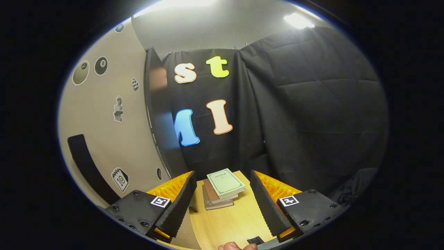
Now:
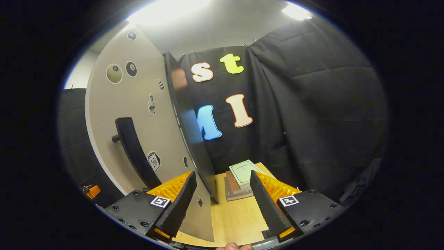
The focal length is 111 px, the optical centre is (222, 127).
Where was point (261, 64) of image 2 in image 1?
[248, 70]
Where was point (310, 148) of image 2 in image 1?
[292, 158]
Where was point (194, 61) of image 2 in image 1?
[179, 61]
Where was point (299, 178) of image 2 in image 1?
hidden
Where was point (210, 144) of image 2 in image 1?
[187, 151]
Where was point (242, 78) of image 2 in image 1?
[226, 83]
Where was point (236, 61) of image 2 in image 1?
[223, 65]
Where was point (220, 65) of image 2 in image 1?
[205, 67]
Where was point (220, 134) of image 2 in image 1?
[197, 140]
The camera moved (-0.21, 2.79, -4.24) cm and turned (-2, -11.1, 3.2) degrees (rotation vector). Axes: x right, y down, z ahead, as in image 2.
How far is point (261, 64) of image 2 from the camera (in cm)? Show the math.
In image 1: (248, 70)
Lens distortion: too large to triangulate
Depth by eye: about 84.0 cm
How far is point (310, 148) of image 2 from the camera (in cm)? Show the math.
In image 1: (292, 158)
Lens distortion: too large to triangulate
Depth by eye: about 62.7 cm
